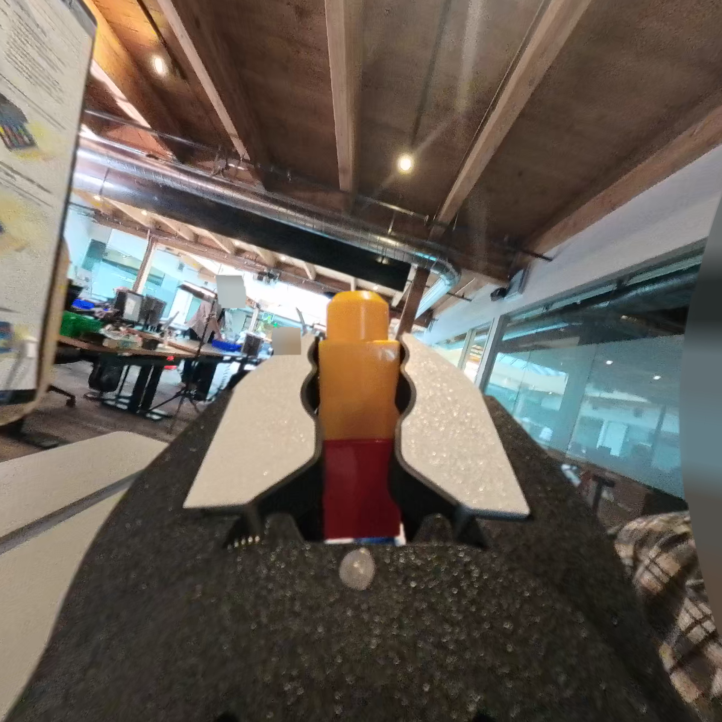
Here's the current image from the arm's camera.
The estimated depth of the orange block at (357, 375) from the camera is 11.6 cm.
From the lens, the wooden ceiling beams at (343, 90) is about 232.1 cm away.
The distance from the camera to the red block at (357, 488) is 11.9 cm.
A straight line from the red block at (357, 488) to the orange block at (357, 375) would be 4.5 cm long.
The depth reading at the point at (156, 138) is 377.6 cm.
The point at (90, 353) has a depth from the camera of 196.6 cm.
